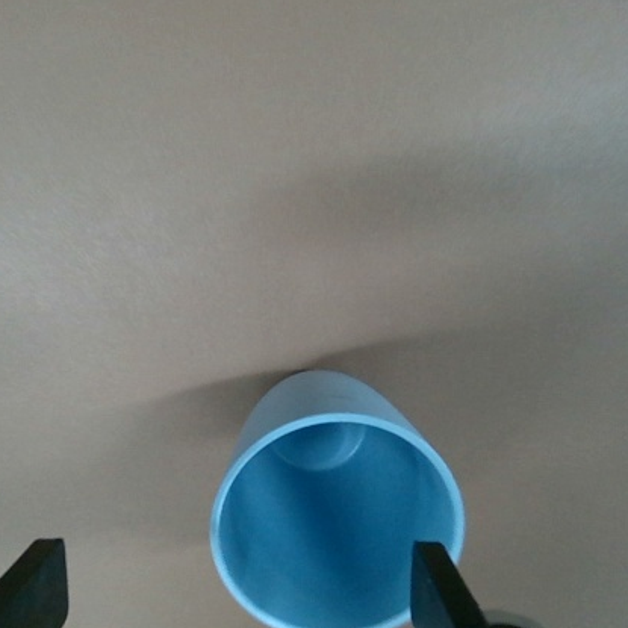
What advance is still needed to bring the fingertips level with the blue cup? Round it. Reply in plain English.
The blue cup is 10 cm ahead.
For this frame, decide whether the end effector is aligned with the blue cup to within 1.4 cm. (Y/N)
N.
